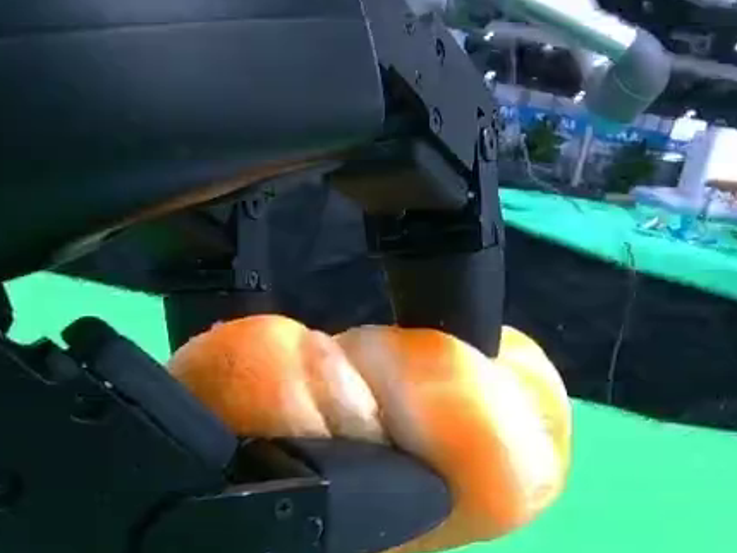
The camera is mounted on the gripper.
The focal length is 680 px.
The spot at (727, 203): more than 3 m from the lens or not? Answer yes or no.
No
The spot at (576, 509): more than 0.2 m from the lens or not? Answer yes or no.
Yes
The spot at (554, 546): more than 0.13 m from the lens or not? Answer yes or no.
Yes
The spot at (621, 95): more than 0.7 m from the lens or not? Answer yes or no.
Yes
The spot at (701, 48): more than 2.6 m from the lens or not? Answer yes or no.
Yes
The spot at (320, 218): more than 0.37 m from the lens or not? Answer yes or no.
Yes
How far does the camera sit from the spot at (703, 31)? A rough figure will do.
3.7 m
